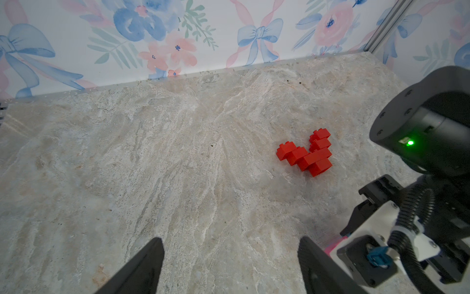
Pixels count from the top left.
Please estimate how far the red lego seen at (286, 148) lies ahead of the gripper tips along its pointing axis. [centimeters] 24.8
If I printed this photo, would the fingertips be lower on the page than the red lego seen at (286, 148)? yes
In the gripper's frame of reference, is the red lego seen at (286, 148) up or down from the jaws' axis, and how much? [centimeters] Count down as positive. 6.7
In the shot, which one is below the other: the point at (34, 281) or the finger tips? the point at (34, 281)
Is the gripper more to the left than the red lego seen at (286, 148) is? yes
